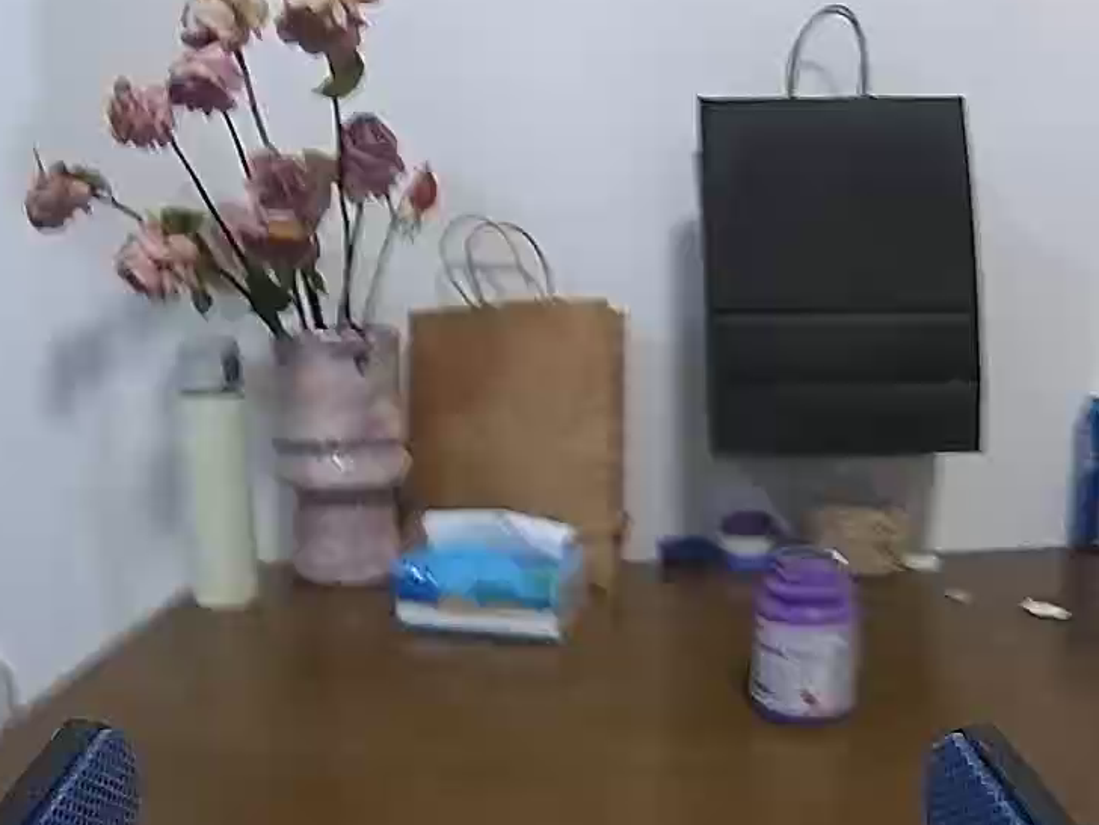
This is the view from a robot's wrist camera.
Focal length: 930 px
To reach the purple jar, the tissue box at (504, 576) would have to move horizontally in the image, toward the right.
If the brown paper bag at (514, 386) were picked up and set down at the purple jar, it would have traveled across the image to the right.
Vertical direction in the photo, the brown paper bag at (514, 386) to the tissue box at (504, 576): down.
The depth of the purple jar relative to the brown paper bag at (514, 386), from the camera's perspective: closer.
